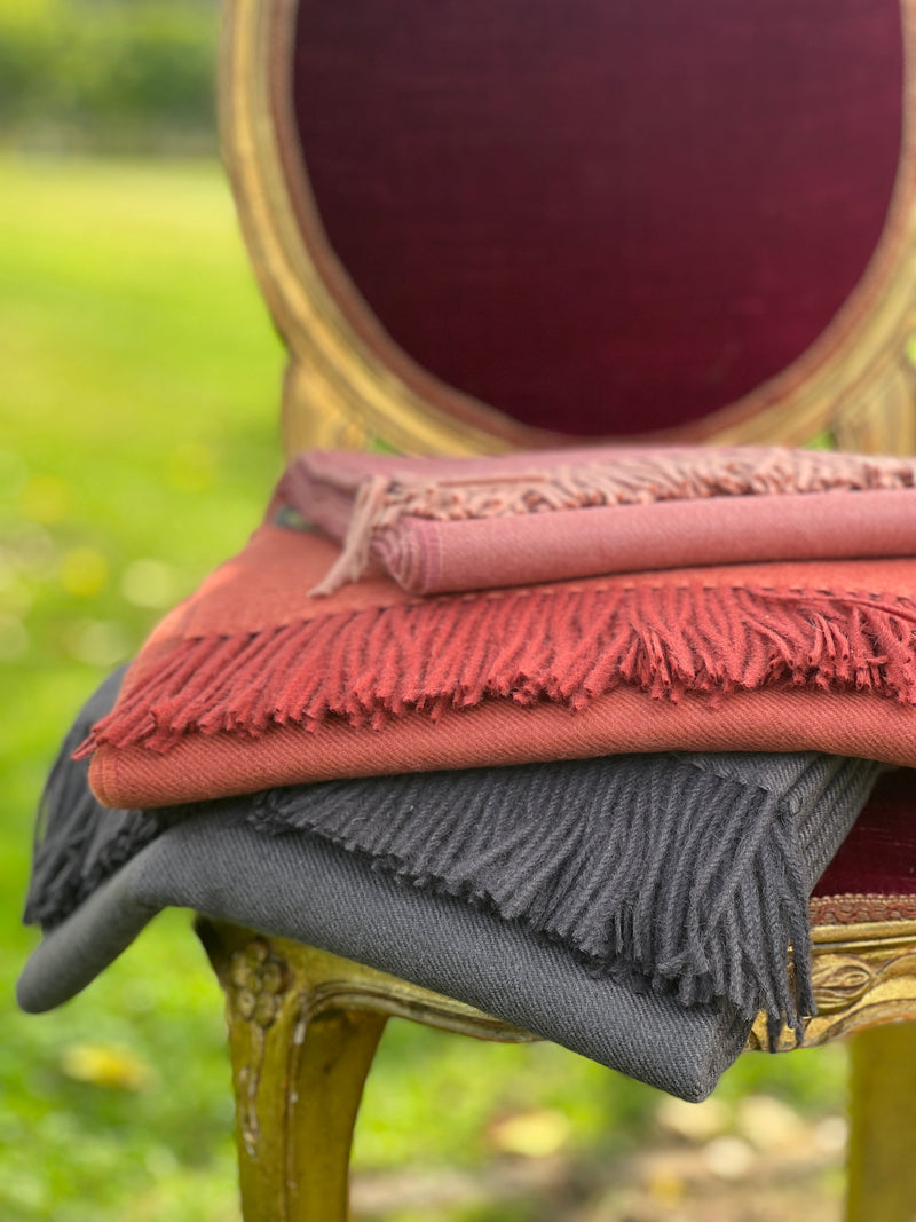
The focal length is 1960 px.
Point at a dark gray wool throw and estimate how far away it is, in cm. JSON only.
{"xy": [551, 856], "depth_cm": 90.6}
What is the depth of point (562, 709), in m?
0.931
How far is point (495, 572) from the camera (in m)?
1.012
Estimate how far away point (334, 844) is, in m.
0.951
